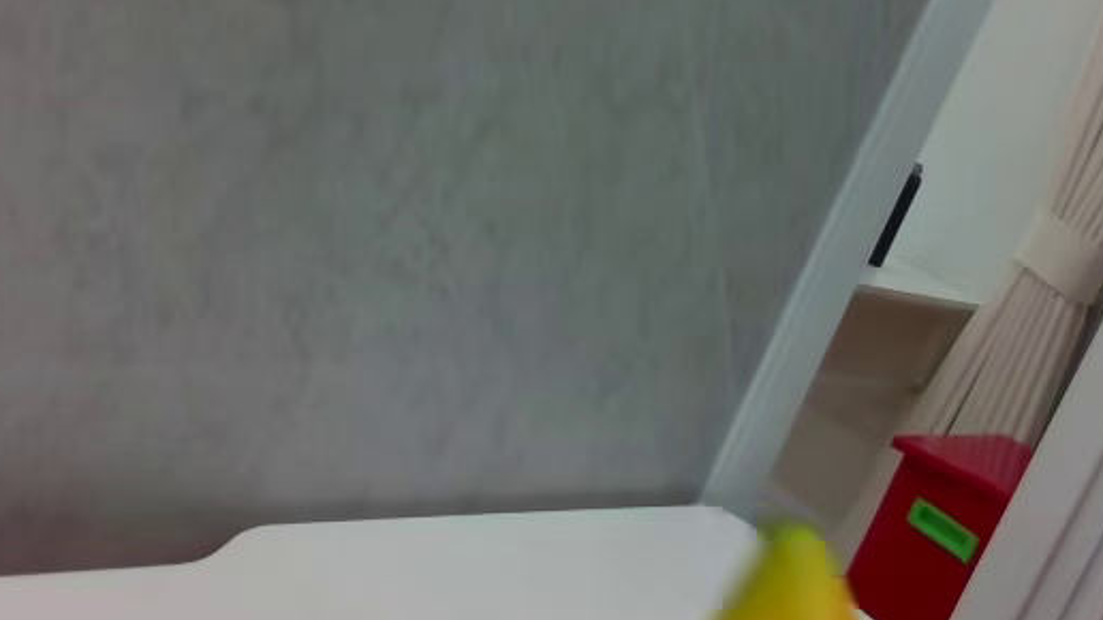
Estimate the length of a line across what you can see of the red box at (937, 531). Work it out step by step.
Real span ≈ 14.1 cm
Edge pixels: (881, 503), (980, 553)
Span in pixels = √((980 - 881)² + (553 - 503)²) = 111 px
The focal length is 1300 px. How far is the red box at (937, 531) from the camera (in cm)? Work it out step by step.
Depth = focal length × real span / span in pixels = 1300 × 14.1 / 111 = 165.1 cm
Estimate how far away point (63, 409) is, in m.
0.52
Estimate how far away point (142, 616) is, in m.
0.51
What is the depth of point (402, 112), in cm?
56.9
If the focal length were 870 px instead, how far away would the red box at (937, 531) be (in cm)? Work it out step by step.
Depth = focal length × real span / span in pixels = 870 × 14.1 / 111 = 110.5 cm
